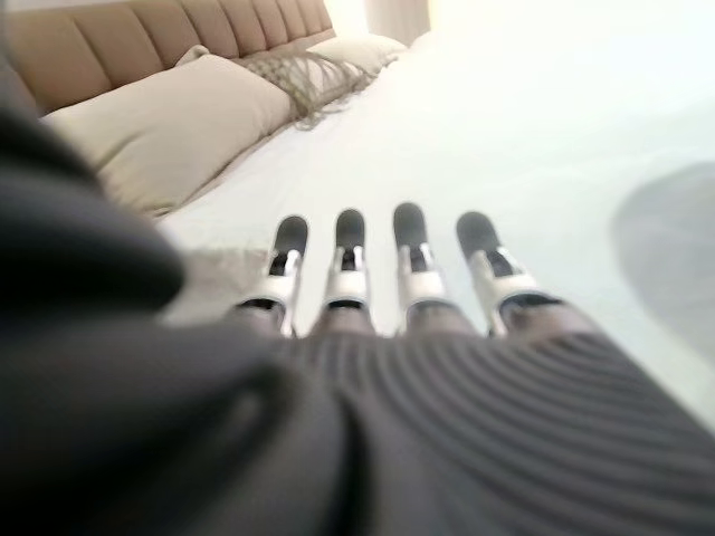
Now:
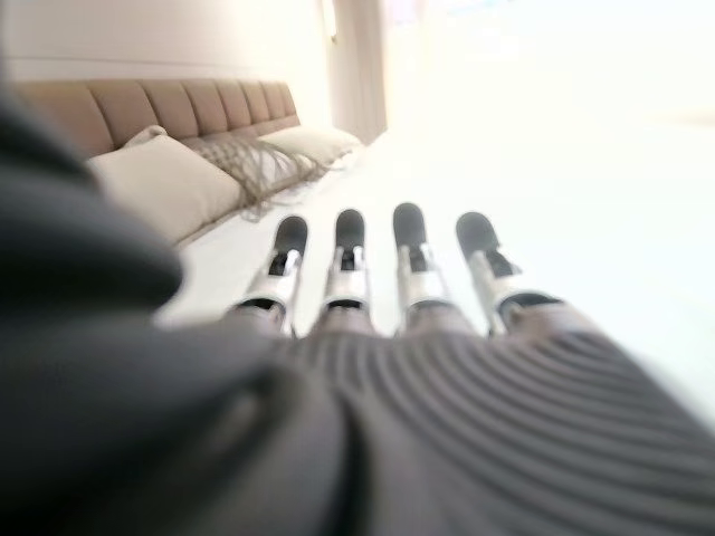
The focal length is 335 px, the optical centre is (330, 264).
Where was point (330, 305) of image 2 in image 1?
on the gripper
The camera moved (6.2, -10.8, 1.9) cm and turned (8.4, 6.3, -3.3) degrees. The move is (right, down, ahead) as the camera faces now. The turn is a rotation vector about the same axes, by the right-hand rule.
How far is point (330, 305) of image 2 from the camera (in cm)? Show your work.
Same point in image 1: it moves with the camera, so can't triangulate
Depth by eye ≈ 9.8 cm
